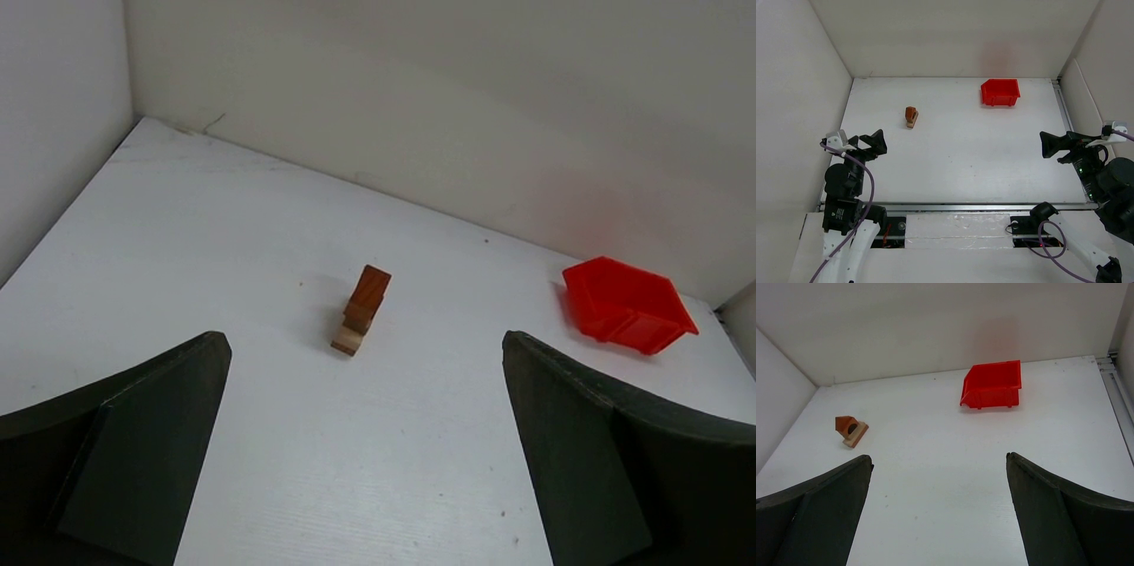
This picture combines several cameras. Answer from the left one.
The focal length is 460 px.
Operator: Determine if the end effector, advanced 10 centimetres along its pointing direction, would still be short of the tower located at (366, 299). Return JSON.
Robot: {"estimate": true}
